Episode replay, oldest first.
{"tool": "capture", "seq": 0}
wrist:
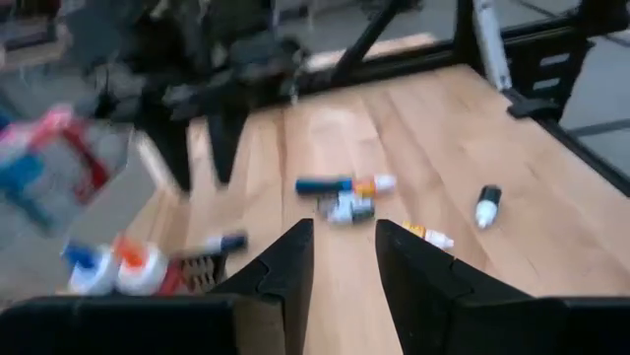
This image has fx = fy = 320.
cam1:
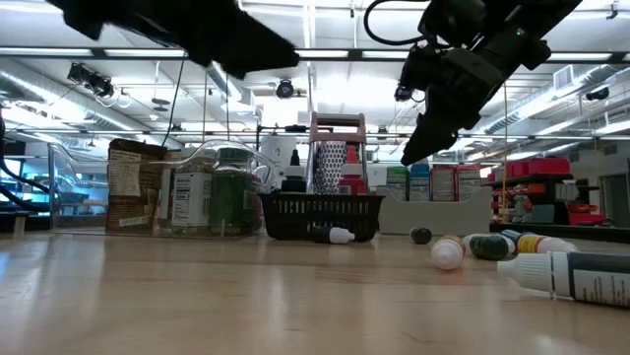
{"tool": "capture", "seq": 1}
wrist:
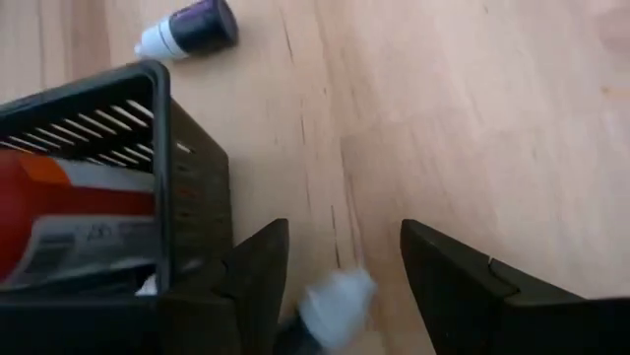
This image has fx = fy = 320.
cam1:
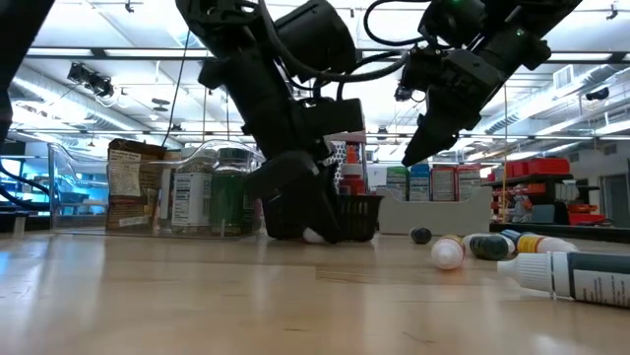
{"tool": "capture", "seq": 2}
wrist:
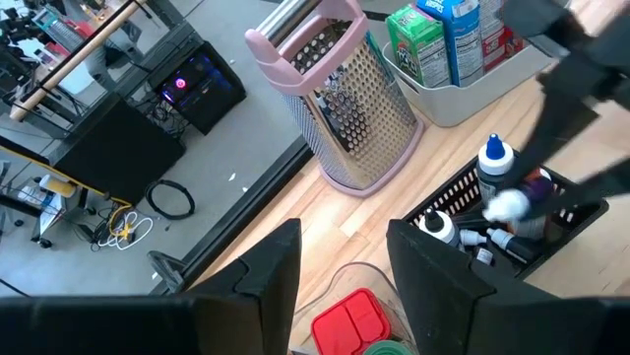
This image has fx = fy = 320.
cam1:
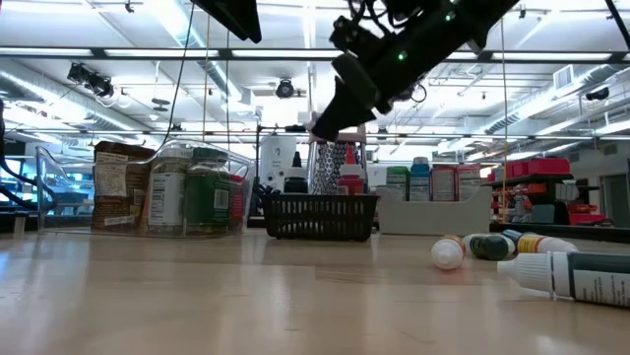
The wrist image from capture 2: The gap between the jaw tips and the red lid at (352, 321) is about 19.3 cm.
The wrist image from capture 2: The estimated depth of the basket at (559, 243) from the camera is 26.4 cm.
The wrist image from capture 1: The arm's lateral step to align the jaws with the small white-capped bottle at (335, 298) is 0.4 cm to the left.
